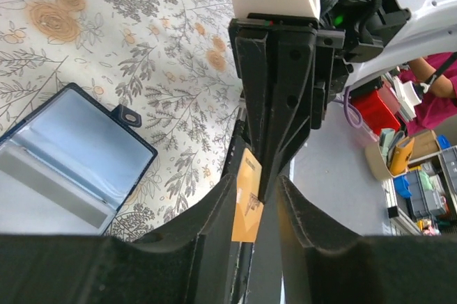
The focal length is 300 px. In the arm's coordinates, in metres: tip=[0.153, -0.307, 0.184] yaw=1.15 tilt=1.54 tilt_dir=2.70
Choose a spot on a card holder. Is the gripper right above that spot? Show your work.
Card holder: pixel (53, 178)
Spot straight below the gripper: (107, 252)
Gap right in the picture ≈ -0.060 m
Gap up in the picture ≈ 0.039 m
Picture right, in the arm's axes = (cos(yaw), sin(yaw)) = (cos(1.15), sin(1.15)) = (0.408, 0.913)
Picture up, in the arm's axes = (-sin(yaw), cos(yaw)) = (-0.913, 0.408)
Move = gap right × picture right + gap up × picture up = -0.060 × (0.408, 0.913) + 0.039 × (-0.913, 0.408) = (-0.060, -0.039) m
Target = tip + move = (0.153, -0.307) + (-0.060, -0.039) = (0.093, -0.346) m
Length of the move = √((-0.060)² + (-0.039)²) = 0.072 m
Lined up (within 0.02 m)? 0.072 ≥ 0.02, so no
